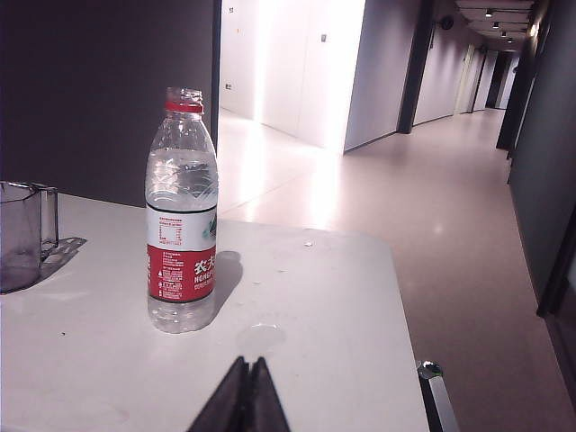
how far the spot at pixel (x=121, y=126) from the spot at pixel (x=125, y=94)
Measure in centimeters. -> Approximately 15.2 centimeters.
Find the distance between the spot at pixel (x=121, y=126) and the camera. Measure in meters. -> Approximately 1.964 meters.
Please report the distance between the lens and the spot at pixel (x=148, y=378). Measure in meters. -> Approximately 0.349 meters.
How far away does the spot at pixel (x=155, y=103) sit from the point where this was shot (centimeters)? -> Approximately 216.7 centimeters.
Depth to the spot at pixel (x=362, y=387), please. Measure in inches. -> Approximately 14.4 inches.
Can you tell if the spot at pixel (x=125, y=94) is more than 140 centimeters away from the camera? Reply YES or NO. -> YES.
